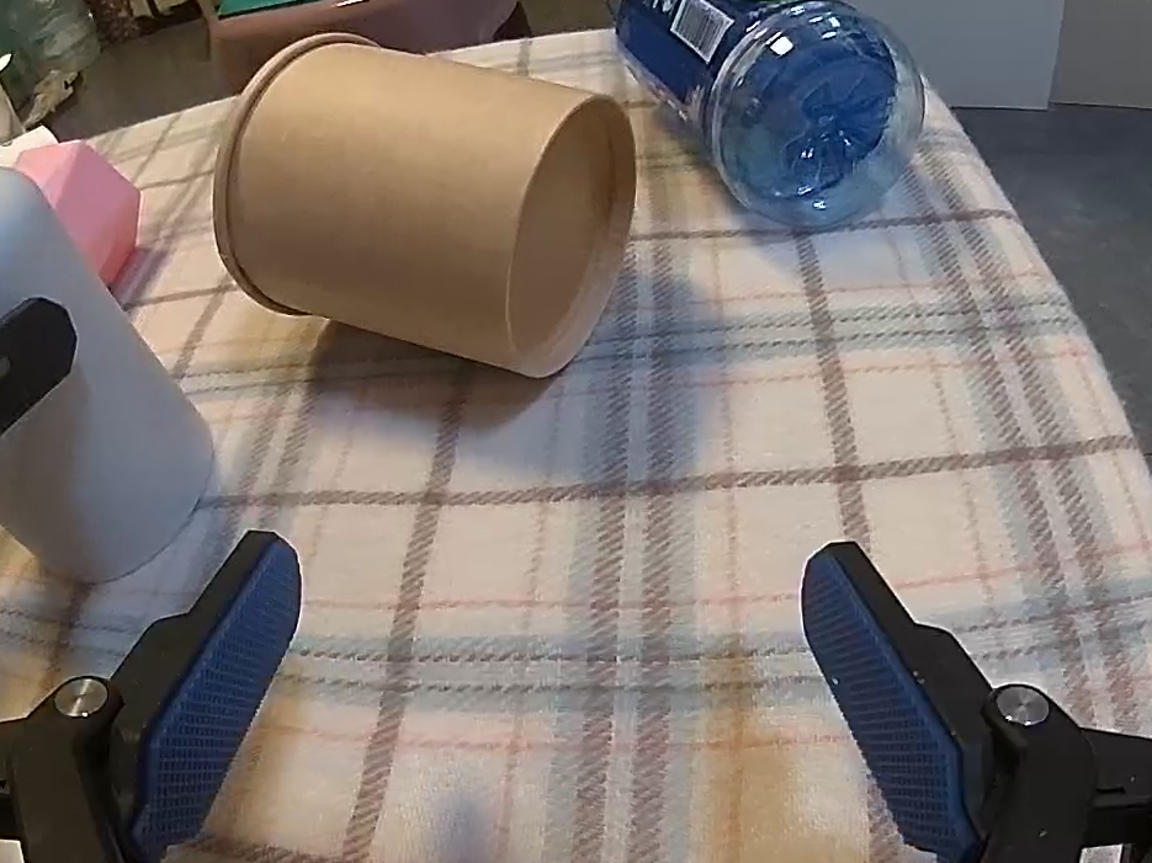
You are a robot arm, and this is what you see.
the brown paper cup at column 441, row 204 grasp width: 7.1 cm
